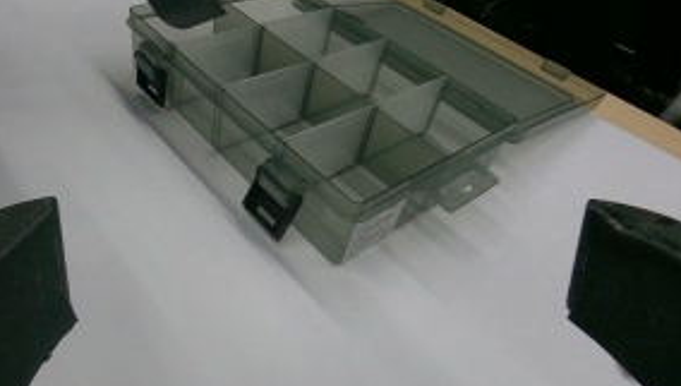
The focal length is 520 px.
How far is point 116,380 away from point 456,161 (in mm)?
175

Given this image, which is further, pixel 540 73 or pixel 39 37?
pixel 540 73

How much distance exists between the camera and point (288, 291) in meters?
0.225

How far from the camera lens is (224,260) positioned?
0.229 m

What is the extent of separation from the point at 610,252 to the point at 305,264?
6.54 inches

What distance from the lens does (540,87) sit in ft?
1.335

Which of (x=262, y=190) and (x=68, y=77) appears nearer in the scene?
(x=262, y=190)

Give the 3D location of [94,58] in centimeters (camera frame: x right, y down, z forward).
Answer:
(-16.0, -8.8, 32.0)

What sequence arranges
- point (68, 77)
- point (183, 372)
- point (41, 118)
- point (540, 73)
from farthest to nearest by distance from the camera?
point (540, 73) → point (68, 77) → point (41, 118) → point (183, 372)

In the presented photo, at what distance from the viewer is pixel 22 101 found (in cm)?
27.3

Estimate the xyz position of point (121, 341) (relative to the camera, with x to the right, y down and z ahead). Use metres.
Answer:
(-0.083, 0.056, 0.189)

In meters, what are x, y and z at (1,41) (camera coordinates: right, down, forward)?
(-0.221, -0.099, 0.312)

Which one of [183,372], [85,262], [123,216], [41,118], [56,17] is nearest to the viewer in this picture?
[183,372]

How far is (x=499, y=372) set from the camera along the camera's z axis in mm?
221

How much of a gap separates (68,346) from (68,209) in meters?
0.071

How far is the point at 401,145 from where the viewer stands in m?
0.268

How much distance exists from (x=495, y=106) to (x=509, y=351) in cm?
13.3

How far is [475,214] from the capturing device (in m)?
0.291

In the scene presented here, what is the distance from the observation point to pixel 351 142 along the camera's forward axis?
27.6 centimetres

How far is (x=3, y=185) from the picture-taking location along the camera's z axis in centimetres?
22.8

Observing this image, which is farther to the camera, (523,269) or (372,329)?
(523,269)

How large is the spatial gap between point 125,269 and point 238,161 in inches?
3.22

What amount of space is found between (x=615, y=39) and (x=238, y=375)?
6.144 ft
